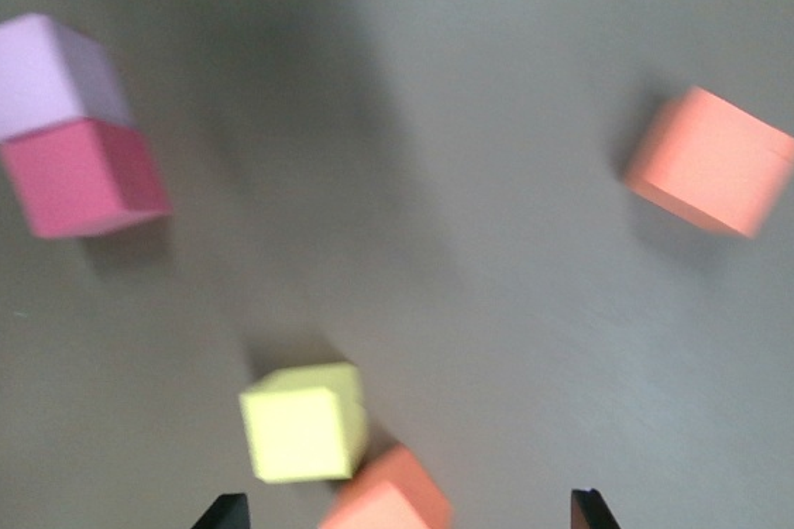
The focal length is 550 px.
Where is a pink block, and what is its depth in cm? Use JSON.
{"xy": [85, 177], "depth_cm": 33.8}
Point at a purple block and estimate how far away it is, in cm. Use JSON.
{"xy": [54, 74], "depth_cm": 33.1}
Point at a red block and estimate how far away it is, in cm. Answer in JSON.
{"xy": [385, 525], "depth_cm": 35.8}
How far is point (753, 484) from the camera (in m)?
0.396
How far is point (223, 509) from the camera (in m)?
0.134
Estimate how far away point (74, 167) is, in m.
0.337
